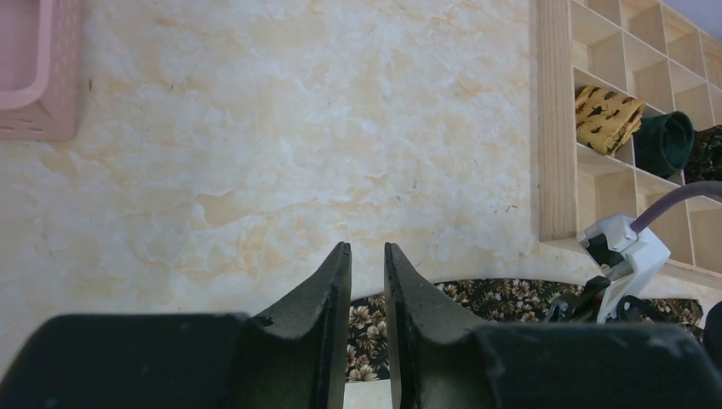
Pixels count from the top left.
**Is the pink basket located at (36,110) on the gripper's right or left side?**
left

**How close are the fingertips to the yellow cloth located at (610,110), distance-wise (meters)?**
0.441

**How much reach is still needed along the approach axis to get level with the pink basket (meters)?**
0.094

